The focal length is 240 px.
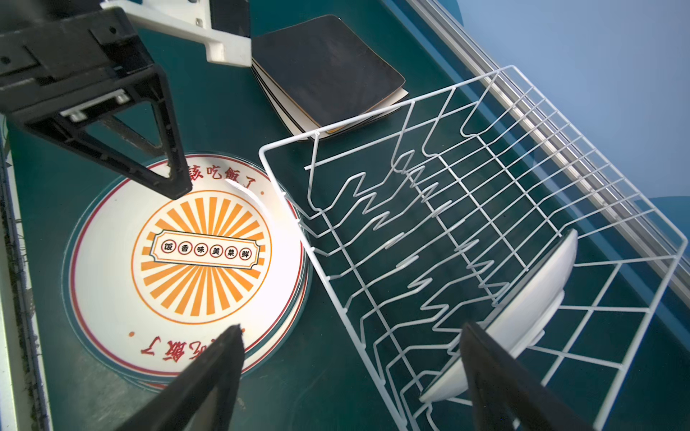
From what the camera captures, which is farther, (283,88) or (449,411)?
(283,88)

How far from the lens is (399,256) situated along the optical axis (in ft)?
1.057

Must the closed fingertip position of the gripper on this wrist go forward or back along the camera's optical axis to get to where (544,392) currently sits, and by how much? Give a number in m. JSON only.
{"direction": "back", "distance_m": 0.034}

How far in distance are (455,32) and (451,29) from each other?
0.011 meters

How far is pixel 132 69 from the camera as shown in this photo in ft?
0.460

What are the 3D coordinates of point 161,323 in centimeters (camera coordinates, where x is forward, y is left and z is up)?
(22.3, 17.2, -11.0)

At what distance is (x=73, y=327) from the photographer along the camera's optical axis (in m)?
0.197

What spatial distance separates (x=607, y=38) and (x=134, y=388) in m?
0.706

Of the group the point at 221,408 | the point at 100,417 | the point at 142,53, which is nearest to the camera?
the point at 221,408

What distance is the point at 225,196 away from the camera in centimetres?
27.7

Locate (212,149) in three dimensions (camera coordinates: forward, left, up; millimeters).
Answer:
(332, 185, 61)

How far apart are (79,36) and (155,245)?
0.606 feet

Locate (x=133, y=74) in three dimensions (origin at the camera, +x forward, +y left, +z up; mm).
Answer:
(140, 124, 66)

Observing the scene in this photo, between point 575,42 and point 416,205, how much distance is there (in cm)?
35.7

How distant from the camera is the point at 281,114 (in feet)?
1.202

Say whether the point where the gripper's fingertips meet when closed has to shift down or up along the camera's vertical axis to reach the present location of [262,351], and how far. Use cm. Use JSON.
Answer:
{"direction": "down", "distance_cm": 8.4}

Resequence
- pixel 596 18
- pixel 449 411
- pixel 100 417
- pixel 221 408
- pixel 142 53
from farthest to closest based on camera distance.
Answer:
pixel 596 18
pixel 449 411
pixel 100 417
pixel 142 53
pixel 221 408

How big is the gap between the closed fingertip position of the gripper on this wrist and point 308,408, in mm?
212

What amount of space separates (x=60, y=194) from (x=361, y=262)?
13.65 inches

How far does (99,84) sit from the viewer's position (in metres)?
0.130

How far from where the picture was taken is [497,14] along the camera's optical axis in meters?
0.455

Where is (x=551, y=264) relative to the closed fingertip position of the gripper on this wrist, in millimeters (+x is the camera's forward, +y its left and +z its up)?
(67, -138, 8)

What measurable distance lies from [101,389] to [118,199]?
0.521ft

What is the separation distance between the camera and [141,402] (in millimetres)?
215

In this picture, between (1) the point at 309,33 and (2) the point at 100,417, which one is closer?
(2) the point at 100,417

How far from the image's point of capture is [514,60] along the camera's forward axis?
45.8 centimetres

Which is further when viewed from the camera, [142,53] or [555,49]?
[555,49]
